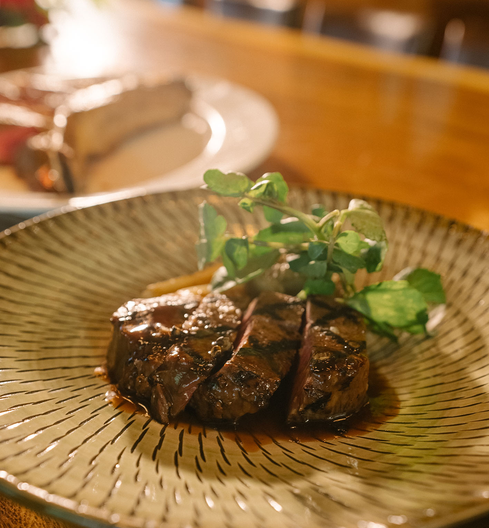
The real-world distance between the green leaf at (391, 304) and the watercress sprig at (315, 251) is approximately 3.5cm.
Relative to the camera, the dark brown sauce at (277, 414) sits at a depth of 28.0cm.
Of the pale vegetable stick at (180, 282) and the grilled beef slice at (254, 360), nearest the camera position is the grilled beef slice.
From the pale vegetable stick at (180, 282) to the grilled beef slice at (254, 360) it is 6.9cm.
